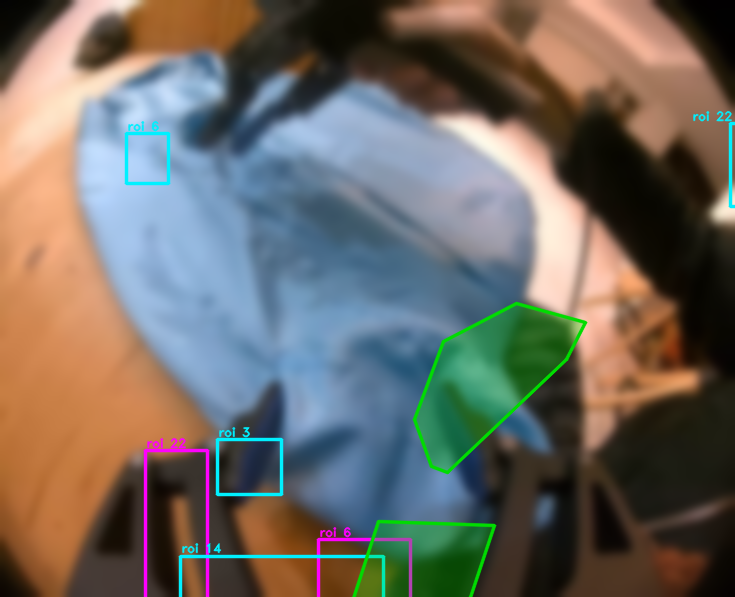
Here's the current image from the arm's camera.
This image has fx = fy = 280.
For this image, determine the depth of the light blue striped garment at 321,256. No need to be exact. 8 inches
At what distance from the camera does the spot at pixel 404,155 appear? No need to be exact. 12 inches
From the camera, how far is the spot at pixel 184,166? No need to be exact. 8 inches
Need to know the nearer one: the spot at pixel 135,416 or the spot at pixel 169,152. the spot at pixel 135,416
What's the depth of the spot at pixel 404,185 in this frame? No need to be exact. 10 inches
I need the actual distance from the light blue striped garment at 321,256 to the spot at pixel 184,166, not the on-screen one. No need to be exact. 7 inches
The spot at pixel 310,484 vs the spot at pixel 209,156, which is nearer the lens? the spot at pixel 310,484
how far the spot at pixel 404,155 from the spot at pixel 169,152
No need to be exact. 10 inches
